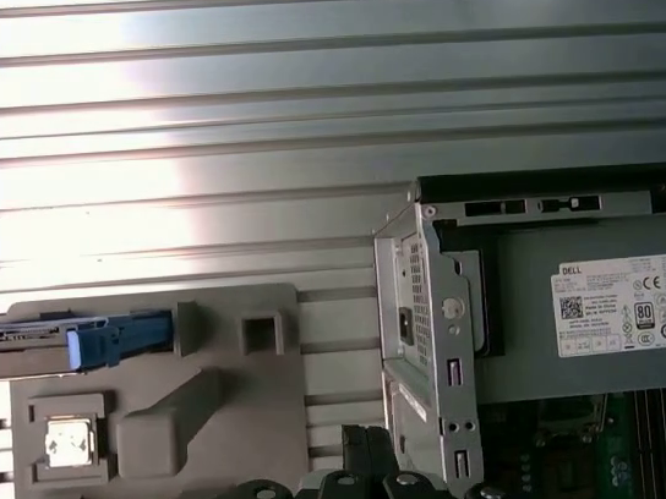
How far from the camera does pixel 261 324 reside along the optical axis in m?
0.346

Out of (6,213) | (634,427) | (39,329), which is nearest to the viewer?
(39,329)

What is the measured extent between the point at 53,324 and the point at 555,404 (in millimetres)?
326

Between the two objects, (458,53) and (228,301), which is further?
(458,53)

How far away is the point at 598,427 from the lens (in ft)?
1.141

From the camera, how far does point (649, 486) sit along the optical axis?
0.347 m

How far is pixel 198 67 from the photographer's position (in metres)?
0.385

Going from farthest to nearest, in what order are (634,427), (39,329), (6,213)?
(6,213) → (634,427) → (39,329)

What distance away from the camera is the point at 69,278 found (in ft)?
1.211

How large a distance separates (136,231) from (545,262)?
29.3cm

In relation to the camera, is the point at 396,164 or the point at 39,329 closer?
the point at 39,329

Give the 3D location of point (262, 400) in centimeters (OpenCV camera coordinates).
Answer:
(-5.3, 11.4, 36.0)

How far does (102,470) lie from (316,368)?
0.558 ft

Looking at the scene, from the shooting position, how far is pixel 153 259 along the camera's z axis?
37.2 centimetres

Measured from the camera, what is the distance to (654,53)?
0.396m

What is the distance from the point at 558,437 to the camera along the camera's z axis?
13.66 inches

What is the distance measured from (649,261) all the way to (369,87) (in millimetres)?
244

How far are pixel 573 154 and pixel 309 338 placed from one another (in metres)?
0.256

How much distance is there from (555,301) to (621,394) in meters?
0.199

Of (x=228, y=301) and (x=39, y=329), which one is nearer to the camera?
(x=39, y=329)

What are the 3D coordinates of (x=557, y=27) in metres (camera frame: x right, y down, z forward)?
(0.182, -0.180, 0.394)

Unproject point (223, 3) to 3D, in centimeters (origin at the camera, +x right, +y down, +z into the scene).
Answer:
(-8.7, -19.6, 38.9)

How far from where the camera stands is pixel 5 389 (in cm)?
36.0
